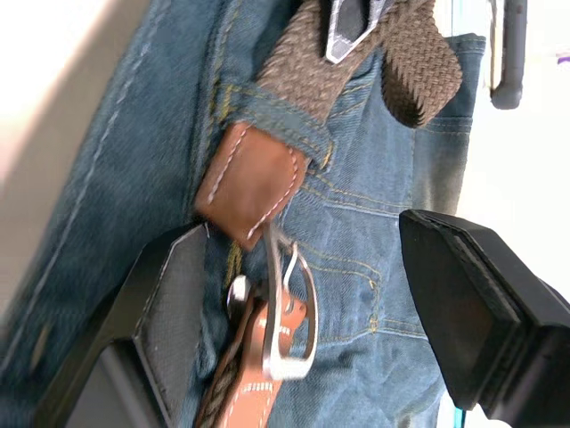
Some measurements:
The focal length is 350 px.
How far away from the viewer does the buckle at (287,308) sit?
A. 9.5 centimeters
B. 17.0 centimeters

A

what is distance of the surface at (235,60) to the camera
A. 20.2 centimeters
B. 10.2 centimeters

B

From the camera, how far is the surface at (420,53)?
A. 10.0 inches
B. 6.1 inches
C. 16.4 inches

B

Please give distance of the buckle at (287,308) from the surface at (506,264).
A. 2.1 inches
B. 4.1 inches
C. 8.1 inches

A

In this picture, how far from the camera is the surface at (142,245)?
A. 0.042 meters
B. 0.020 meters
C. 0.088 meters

C

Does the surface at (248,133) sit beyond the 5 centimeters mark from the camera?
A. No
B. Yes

B

